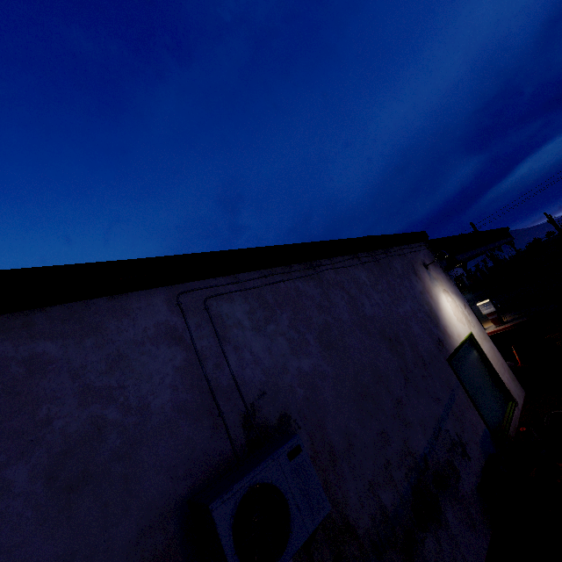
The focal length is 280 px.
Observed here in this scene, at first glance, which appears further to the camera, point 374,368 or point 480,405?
point 480,405

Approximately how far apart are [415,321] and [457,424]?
1615 mm

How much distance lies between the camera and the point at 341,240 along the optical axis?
14.9 ft

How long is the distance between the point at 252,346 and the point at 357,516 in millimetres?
1805

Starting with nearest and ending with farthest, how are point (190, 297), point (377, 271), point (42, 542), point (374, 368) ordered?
point (42, 542) → point (190, 297) → point (374, 368) → point (377, 271)

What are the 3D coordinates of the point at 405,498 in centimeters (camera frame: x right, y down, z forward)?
(131, 229, 296)

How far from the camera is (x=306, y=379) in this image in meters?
2.95

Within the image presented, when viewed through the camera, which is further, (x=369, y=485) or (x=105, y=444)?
(x=369, y=485)

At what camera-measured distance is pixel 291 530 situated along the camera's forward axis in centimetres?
179

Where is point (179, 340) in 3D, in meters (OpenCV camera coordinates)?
(-0.86, 0.50, 2.37)

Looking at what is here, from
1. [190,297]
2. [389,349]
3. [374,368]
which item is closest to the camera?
[190,297]

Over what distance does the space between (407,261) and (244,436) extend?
493 centimetres

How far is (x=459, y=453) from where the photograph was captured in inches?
152

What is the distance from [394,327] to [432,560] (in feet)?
8.58

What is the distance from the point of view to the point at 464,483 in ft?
11.9

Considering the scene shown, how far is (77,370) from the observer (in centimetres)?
188

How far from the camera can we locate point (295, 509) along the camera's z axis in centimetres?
186

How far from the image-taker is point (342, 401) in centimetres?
308

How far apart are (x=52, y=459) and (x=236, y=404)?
1220 mm

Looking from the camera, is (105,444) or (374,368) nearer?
(105,444)

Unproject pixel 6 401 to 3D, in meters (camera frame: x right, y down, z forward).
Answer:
(-1.59, 0.70, 1.63)

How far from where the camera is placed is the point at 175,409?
6.92 feet

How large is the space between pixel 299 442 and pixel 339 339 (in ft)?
5.31
